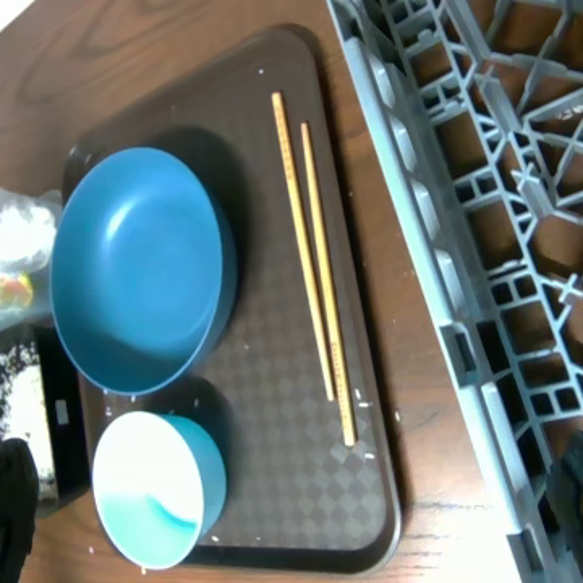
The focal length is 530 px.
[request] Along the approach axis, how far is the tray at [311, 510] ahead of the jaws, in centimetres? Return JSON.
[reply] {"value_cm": 21.0}
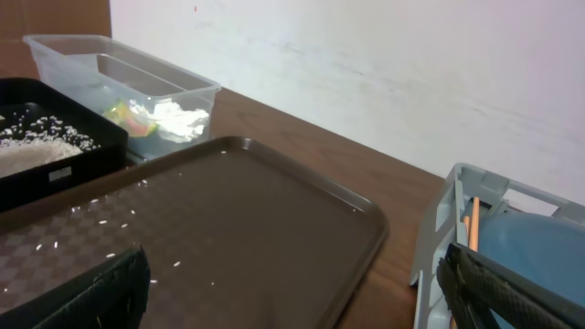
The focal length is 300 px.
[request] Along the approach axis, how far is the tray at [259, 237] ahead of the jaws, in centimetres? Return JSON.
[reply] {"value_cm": 20.0}
